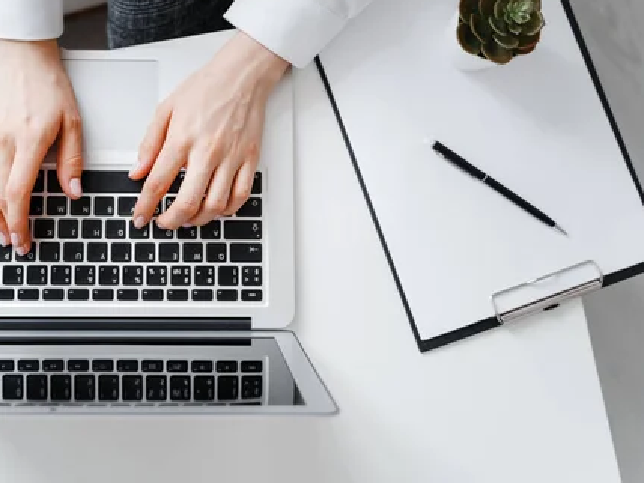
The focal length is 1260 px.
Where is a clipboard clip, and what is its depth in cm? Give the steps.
Position in the image: (546, 300)
Edges: (494, 310), (602, 271)
Span in the image = sqrt((602 - 494)**2 + (310 - 271)**2) = 115 px
Actual span ~ 9.6 cm
Depth = focal length * actual span / span in the image = 1260 * 9.6 / 115 = 105.2 cm
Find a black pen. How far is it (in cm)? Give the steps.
Position in the image: (492, 184)
Edges: (432, 145), (568, 235)
Span in the image = sqrt((568 - 432)**2 + (235 - 145)**2) = 163 px
Actual span ~ 13.7 cm
Depth = focal length * actual span / span in the image = 1260 * 13.7 / 163 = 105.9 cm
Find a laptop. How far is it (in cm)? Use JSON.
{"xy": [75, 270], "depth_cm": 103.3}
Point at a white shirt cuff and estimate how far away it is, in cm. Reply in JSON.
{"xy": [283, 18], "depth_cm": 103.3}
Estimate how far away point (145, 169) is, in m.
1.033
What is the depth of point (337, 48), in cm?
107.1
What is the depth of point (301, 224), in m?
1.061
